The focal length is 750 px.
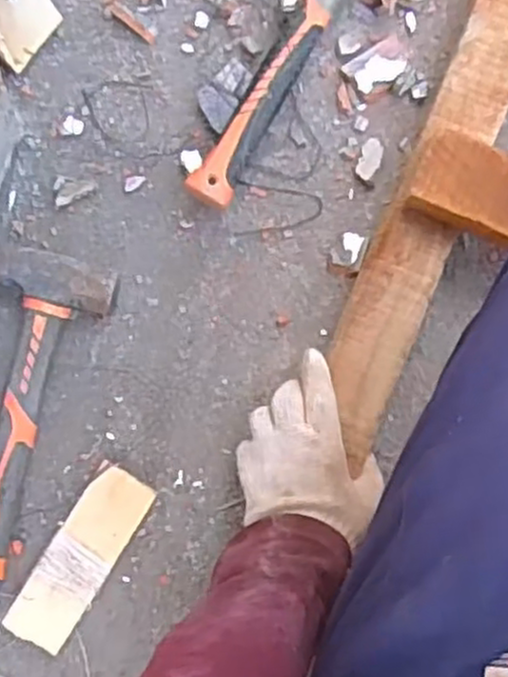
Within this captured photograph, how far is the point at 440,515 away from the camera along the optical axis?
0.355 m

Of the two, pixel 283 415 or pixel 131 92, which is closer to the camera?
pixel 283 415

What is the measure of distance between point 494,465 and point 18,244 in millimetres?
440

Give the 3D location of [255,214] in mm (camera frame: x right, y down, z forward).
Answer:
(1, -104, 646)

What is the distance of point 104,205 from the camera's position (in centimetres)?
64.6

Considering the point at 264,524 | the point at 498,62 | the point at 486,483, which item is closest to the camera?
the point at 486,483

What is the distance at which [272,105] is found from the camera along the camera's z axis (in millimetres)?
616

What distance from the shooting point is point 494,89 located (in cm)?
60.3

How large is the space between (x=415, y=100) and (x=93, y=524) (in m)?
0.446

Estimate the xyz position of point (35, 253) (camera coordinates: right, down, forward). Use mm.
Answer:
(-172, -66, 603)

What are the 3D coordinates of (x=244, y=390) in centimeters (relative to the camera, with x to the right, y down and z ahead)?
(-0.8, 4.5, 63.9)

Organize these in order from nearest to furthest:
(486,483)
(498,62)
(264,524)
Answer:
(486,483) → (264,524) → (498,62)

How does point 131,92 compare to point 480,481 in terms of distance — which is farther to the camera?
point 131,92

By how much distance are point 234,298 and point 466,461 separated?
32.4 centimetres

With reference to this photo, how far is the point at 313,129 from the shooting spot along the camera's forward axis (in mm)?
650

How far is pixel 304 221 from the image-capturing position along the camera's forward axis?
0.647m

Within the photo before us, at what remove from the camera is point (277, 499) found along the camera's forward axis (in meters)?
0.556

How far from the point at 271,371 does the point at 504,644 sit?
0.346m

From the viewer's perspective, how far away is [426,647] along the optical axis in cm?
33.8

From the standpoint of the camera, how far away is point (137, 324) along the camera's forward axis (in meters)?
0.642

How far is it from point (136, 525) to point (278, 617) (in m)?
0.223

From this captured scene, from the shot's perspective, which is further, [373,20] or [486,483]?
[373,20]

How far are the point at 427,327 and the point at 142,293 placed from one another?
24.3cm
